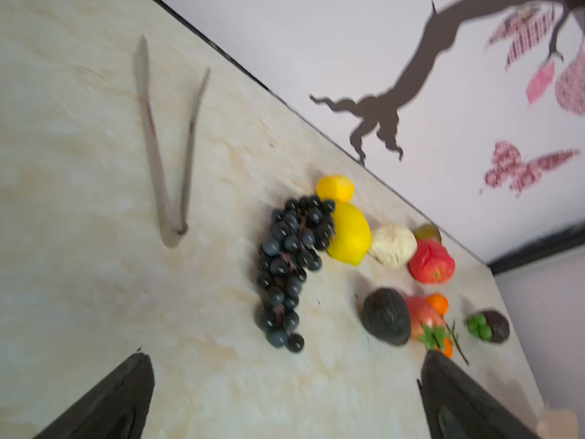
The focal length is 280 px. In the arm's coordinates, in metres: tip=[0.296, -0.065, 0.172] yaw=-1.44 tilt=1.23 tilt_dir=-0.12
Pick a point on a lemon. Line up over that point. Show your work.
Lemon: at (351, 243)
Going straight down, the gripper lands at: (146, 418)
Error right in the image ≈ 0.186 m
Error up in the image ≈ 0.174 m
Image right, in the arm's axes = (cos(yaw), sin(yaw)) = (cos(-1.44), sin(-1.44)) = (0.130, -0.991)
Image up, in the arm's axes = (-sin(yaw), cos(yaw)) = (0.991, 0.130)
Move = error right * image right + error up * image up = 0.186 * (0.130, -0.991) + 0.174 * (0.991, 0.130) = (0.197, -0.162) m
Goal = tip + move = (0.296, -0.065) + (0.197, -0.162) = (0.493, -0.227) m
Distance to move = sqrt(0.197^2 + (-0.162)^2) = 0.255 m
Already lined up (within 0.02 m)? 0.255 >= 0.02, so no
